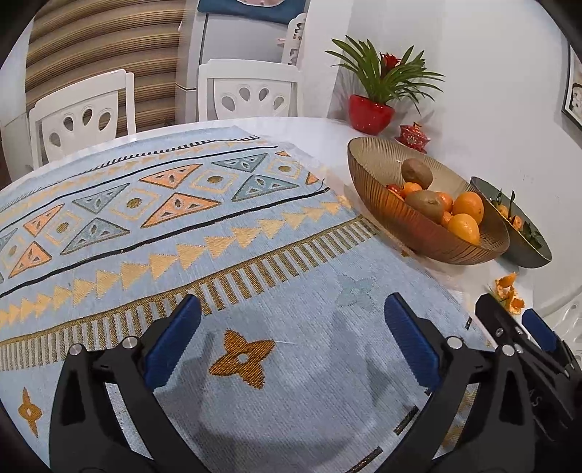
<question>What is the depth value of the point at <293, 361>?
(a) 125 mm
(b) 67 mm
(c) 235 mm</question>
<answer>(a)</answer>
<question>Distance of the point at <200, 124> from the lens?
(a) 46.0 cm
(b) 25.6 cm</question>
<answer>(a)</answer>
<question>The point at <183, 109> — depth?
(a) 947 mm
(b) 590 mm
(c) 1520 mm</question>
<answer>(a)</answer>
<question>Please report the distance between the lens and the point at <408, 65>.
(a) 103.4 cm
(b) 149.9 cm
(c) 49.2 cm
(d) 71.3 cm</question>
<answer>(c)</answer>
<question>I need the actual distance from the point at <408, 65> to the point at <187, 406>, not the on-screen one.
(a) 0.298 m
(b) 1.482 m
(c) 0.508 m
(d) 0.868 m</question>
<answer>(d)</answer>
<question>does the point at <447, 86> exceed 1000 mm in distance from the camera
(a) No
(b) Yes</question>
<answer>(a)</answer>
